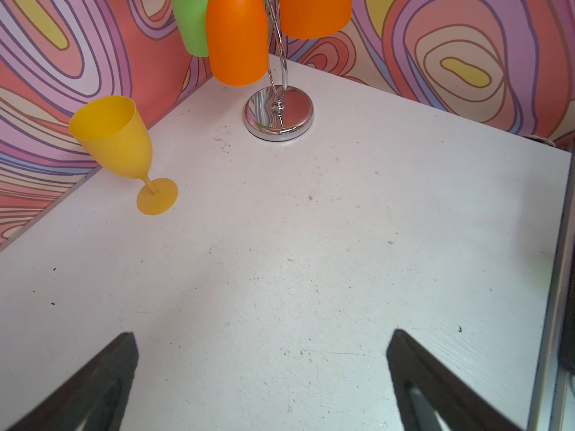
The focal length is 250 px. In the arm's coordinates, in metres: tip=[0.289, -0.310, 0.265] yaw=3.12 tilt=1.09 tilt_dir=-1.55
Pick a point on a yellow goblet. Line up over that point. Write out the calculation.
Yellow goblet: pixel (111, 110)
Spot straight below the gripper: (274, 384)
Gap right in the picture ~ -0.207 m
Gap up in the picture ~ 0.294 m
Picture right, in the arm's axes = (cos(yaw), sin(yaw)) = (cos(3.12), sin(3.12)) = (-1.000, 0.022)
Picture up, in the arm's axes = (-sin(yaw), cos(yaw)) = (-0.022, -1.000)
Move = gap right * picture right + gap up * picture up = -0.207 * (-1.000, 0.022) + 0.294 * (-0.022, -1.000) = (0.201, -0.299) m
Goal = tip + move = (0.289, -0.310) + (0.201, -0.299) = (0.490, -0.609) m
Distance to move = sqrt(0.201**2 + (-0.299)**2) = 0.360 m
Lined up to begin with (within 0.02 m)? 0.360 >= 0.02, so no
